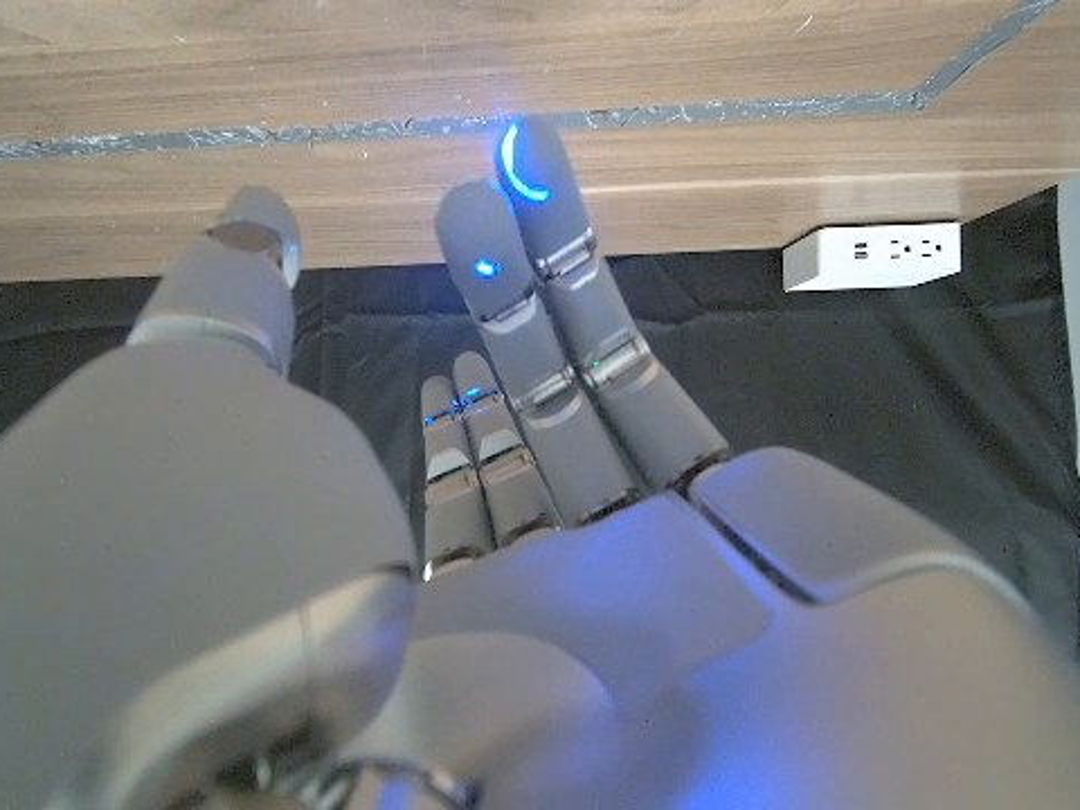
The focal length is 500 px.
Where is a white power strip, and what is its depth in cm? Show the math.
Pixel: (867, 257)
Opposite edges: (870, 225), (873, 286)
Size in pixels = sqrt((873 - 870)**2 + (286 - 225)**2) = 61 px
True size ~ 5.9 cm
Distance from the camera = focal length * true size / size in pixels = 500 * 5.9 / 61 = 48.4 cm
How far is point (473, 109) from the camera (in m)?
0.276
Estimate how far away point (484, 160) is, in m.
0.335
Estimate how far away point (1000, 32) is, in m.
0.235
